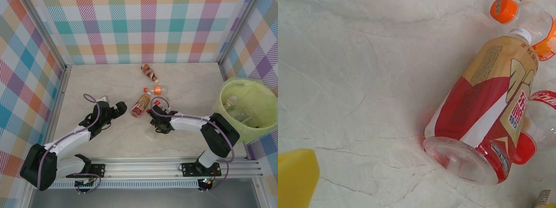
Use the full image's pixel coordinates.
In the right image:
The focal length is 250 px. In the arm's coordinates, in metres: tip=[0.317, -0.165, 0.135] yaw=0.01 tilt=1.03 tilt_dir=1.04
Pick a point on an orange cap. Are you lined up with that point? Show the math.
Orange cap: pixel (504, 9)
Going straight down, the gripper lands at: (334, 163)
Error right in the image: about 0.156 m
Error up in the image: about 0.170 m
Image right, in the arm's axes = (cos(yaw), sin(yaw)) = (cos(0.01), sin(0.01)) = (1.000, 0.010)
Image up, in the arm's axes = (-sin(yaw), cos(yaw)) = (-0.010, 1.000)
Move = error right * image right + error up * image up = 0.156 * (1.000, 0.010) + 0.170 * (-0.010, 1.000) = (0.154, 0.172) m
Goal = tip + move = (0.317, -0.165) + (0.154, 0.172) = (0.471, 0.007) m
Length of the move = sqrt(0.154^2 + 0.172^2) = 0.231 m
Lined up (within 0.02 m)? 0.231 >= 0.02, so no
